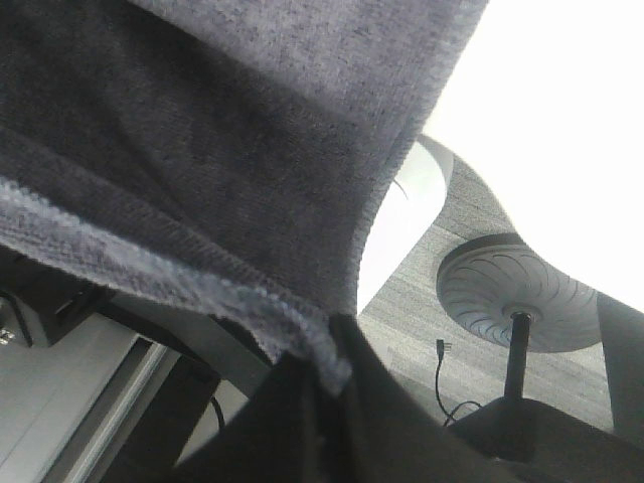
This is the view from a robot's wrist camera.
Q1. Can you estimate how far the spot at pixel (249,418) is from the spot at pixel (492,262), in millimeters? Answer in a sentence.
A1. The distance separating the spot at pixel (492,262) and the spot at pixel (249,418) is roughly 1218 mm.

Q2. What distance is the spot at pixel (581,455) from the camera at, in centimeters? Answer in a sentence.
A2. Measured from the camera, the spot at pixel (581,455) is 21.0 cm away.

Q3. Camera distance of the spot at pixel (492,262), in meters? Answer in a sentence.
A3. Seen from the camera, the spot at pixel (492,262) lies at a depth of 1.217 m.

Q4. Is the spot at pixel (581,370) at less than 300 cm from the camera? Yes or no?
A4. Yes.

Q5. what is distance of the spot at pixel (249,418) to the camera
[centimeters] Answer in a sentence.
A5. The distance between the lens and the spot at pixel (249,418) is 7.6 cm.

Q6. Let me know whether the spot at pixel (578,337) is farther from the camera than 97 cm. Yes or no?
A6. Yes.

